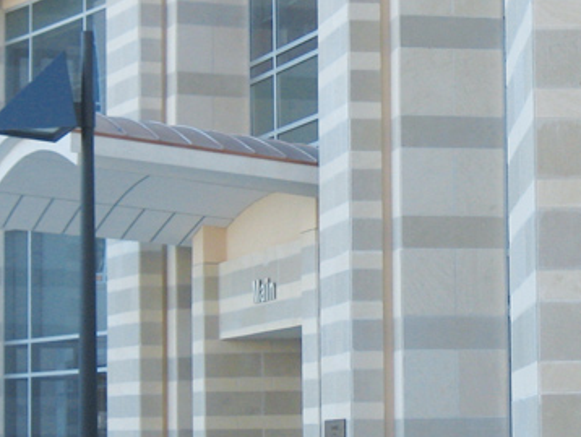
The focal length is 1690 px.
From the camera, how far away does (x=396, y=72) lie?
16.2m

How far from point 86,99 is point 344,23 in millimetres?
6284

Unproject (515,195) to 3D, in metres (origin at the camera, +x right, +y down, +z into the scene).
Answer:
(1.36, -0.14, 10.14)

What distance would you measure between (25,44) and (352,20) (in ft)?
45.9

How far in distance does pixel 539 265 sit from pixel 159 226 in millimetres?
12203

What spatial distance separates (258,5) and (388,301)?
7.17 meters

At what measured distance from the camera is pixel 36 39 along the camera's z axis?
1144 inches

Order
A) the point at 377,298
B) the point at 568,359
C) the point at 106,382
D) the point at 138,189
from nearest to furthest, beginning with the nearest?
the point at 568,359, the point at 377,298, the point at 138,189, the point at 106,382

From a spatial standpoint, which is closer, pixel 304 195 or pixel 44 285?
pixel 304 195

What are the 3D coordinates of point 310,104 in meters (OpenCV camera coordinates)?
(0.25, -1.38, 20.57)

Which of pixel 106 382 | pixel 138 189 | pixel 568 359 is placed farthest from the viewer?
pixel 106 382

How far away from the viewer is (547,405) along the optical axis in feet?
28.9

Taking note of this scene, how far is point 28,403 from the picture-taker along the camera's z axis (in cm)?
2866

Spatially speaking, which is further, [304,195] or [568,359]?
[304,195]

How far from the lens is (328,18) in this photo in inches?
677

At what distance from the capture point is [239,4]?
22.5 meters

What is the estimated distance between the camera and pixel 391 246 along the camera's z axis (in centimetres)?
1619

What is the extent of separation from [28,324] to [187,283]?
7018 millimetres

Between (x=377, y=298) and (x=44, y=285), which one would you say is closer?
(x=377, y=298)

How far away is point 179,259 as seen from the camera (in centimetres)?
2253

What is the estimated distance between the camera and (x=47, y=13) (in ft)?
94.6

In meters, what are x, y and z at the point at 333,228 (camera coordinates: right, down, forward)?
(0.43, 0.10, 16.80)

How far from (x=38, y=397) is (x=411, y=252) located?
13.9m
